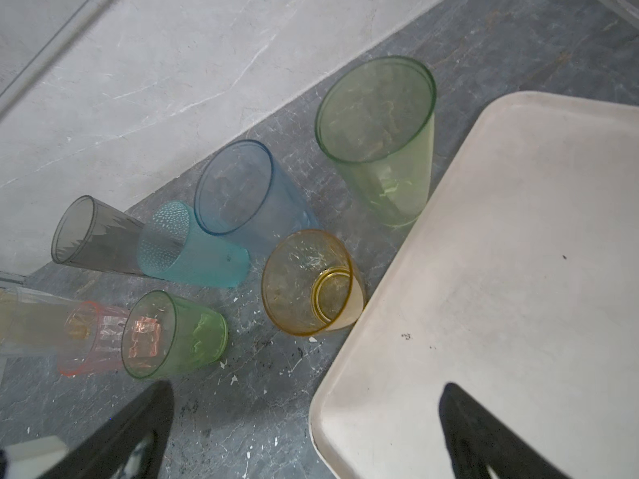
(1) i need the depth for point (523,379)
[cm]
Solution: About 22.1 centimeters.
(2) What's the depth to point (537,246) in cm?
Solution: About 24.5 centimeters.
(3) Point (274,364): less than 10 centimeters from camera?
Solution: No.
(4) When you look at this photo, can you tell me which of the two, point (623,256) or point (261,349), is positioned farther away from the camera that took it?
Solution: Point (261,349).
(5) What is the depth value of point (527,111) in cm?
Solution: About 28.4 centimeters.
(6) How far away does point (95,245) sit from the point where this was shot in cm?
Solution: About 31.1 centimeters.
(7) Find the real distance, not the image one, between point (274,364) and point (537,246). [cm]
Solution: About 27.9 centimeters.
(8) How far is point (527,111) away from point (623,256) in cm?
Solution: About 14.9 centimeters.
